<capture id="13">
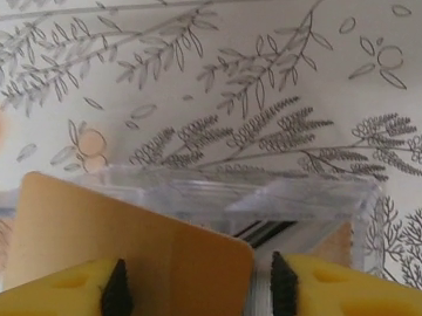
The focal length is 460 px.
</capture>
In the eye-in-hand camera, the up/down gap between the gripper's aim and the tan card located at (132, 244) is 0.2 inches up.
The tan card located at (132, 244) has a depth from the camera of 3.7 inches.
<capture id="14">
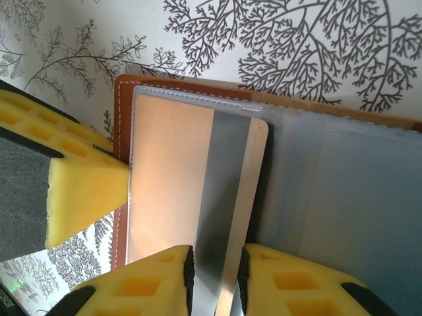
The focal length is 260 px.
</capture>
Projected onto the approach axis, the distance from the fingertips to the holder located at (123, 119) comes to 1.4 inches.
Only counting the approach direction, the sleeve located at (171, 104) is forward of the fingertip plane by 0.9 inches.
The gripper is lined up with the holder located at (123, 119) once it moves 1.5 inches left and 1.6 inches up.
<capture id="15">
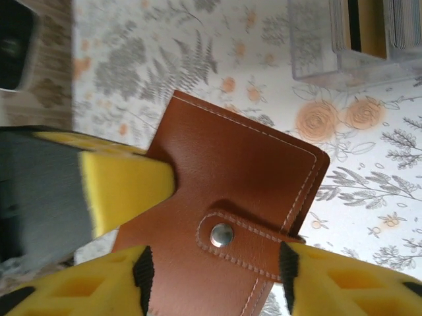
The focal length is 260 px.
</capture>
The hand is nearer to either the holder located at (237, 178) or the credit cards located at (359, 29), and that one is the holder.
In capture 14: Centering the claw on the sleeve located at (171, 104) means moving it 0.6 inches left and 2.0 inches up.
